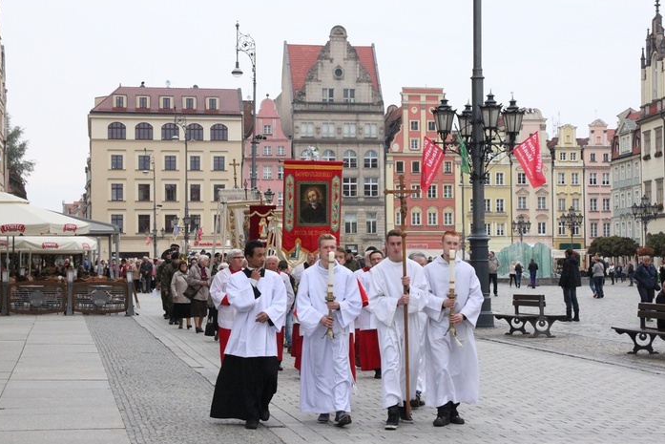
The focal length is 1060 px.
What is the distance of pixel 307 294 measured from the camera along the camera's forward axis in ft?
34.4

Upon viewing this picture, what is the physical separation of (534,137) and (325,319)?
1709 centimetres

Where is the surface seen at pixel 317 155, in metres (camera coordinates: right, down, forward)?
(-0.44, -1.93, 30.77)

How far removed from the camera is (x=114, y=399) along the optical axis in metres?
11.7

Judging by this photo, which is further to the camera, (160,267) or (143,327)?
(160,267)

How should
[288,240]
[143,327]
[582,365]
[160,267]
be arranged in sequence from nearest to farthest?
[582,365], [288,240], [143,327], [160,267]

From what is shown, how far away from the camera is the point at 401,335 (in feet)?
33.9

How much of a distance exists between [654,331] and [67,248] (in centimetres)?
2844

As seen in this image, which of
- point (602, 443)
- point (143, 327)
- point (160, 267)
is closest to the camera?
point (602, 443)

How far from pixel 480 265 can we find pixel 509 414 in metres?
12.0

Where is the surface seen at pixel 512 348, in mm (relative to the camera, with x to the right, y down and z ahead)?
(3194, 2231, 18861)

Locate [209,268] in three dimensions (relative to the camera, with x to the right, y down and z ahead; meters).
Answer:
(-3.14, 1.19, 27.18)

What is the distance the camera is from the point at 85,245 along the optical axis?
42.1 meters

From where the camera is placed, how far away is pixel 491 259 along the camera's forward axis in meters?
41.6

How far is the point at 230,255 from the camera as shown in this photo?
513 inches

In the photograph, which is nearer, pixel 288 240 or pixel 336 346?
pixel 336 346

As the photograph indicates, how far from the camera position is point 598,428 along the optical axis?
9757mm

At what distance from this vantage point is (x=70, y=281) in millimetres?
29750

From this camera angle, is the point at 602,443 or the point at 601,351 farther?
the point at 601,351

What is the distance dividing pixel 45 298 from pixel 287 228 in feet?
36.9

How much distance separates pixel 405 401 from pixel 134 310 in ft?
74.0

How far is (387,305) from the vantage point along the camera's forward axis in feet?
33.5

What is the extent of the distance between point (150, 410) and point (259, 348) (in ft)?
5.57
